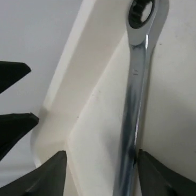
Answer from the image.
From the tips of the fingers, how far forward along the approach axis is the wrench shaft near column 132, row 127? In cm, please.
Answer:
2.2
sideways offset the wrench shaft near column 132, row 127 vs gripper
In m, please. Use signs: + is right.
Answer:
0.023
